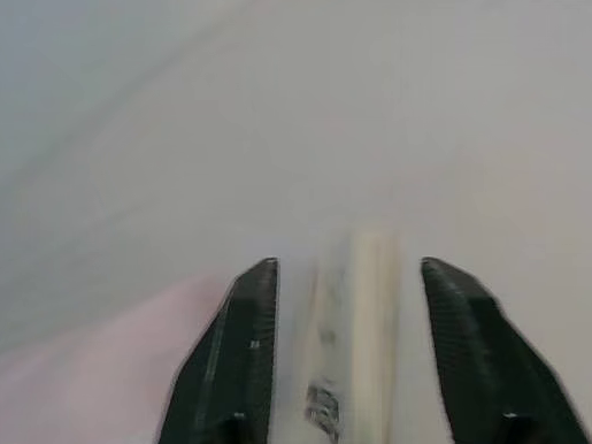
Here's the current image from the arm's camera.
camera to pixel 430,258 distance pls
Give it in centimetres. 11.1 cm
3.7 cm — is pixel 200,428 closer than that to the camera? no
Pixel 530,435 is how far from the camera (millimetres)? 68 mm
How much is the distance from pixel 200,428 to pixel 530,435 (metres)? 0.048 m
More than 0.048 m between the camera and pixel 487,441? yes
